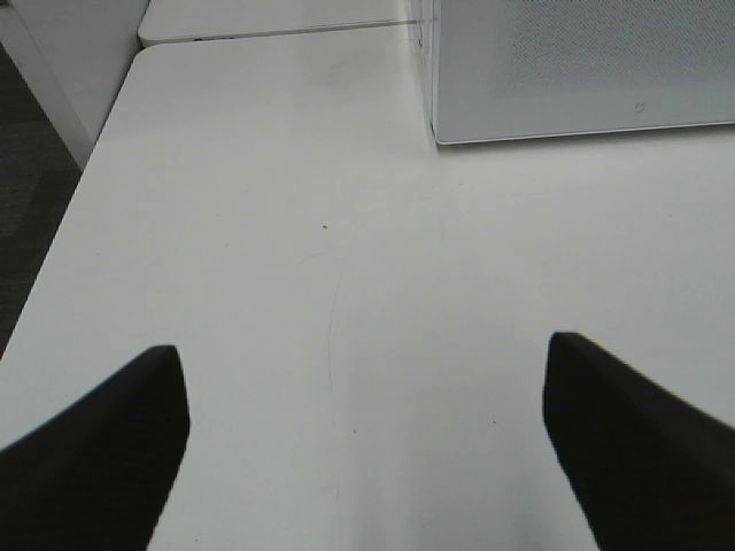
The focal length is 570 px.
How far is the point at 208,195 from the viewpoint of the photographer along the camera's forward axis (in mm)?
544

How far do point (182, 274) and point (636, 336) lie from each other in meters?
0.359

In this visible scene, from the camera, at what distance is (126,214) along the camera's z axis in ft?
1.763

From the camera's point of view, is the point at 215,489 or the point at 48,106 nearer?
the point at 215,489

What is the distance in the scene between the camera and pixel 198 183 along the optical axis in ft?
1.827

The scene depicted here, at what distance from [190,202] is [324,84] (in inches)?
8.42

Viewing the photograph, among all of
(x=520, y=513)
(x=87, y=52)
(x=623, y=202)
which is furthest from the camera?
(x=87, y=52)

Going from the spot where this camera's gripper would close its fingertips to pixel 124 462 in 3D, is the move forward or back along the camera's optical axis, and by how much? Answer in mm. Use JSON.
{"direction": "back", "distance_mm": 27}

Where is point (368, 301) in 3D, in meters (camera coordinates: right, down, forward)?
(0.002, 0.040, 0.447)

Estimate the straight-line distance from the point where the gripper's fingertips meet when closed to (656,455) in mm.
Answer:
57

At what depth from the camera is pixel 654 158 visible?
519 millimetres

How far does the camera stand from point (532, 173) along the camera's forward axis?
52.2cm

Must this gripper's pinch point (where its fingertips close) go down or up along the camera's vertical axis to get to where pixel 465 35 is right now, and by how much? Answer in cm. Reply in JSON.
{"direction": "up", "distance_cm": 19.5}

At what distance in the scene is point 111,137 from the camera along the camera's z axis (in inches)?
24.26

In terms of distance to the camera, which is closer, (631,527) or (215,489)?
(631,527)

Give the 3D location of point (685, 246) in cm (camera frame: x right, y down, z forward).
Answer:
(25.3, -0.3, 45.3)

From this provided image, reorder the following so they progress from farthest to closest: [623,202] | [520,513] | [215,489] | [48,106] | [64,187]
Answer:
[64,187]
[48,106]
[623,202]
[215,489]
[520,513]

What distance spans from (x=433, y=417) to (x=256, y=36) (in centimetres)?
55.0

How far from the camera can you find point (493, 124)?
51.4 centimetres

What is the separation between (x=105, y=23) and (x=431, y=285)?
19.51 inches

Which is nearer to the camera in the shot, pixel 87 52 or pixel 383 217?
pixel 383 217

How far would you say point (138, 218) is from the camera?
0.533 meters

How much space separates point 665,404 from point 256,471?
1.070ft

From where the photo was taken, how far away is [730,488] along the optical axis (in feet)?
0.217

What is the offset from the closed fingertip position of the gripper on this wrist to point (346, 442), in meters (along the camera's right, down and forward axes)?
(-0.013, 0.095, 0.254)

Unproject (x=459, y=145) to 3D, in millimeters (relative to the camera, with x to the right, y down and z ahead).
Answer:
(92, -103, 555)

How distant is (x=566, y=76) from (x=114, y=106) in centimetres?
48.9
